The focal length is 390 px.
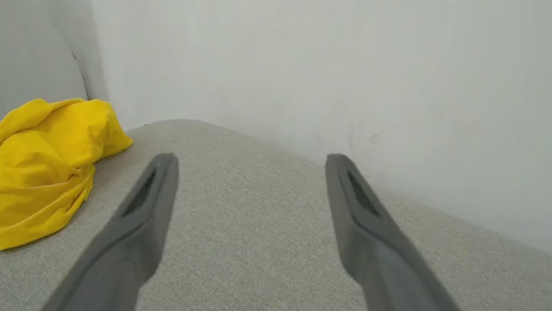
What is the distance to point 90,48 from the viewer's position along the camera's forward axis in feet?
3.22

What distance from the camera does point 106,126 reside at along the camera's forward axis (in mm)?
427

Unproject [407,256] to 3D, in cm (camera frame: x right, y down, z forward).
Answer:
(2.5, 1.9, 7.7)

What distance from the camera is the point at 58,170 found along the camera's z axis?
37.2 centimetres

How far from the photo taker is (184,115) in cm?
84.8

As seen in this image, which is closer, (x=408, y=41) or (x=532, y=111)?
(x=532, y=111)

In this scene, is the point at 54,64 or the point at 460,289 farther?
the point at 54,64

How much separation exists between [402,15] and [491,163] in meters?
0.22

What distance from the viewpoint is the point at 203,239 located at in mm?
343

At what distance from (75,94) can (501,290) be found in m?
1.02

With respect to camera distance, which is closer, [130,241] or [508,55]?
[130,241]

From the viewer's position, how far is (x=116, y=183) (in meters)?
0.42

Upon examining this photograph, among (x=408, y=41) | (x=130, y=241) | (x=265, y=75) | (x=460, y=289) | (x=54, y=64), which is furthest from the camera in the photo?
(x=54, y=64)

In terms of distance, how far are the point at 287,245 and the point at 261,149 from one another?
0.677ft

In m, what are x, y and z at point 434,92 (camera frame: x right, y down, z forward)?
(0.202, -0.081, 0.498)

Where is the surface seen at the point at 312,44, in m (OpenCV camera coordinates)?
(0.055, -0.168, 0.575)

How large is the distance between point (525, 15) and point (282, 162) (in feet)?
1.03

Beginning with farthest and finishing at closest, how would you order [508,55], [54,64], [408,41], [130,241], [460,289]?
1. [54,64]
2. [408,41]
3. [508,55]
4. [460,289]
5. [130,241]

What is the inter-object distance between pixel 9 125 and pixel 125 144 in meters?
0.14

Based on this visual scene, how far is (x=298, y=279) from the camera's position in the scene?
30.8 centimetres

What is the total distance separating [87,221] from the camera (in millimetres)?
363

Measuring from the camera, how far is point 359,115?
0.58 meters

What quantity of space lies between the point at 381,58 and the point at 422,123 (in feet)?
0.34
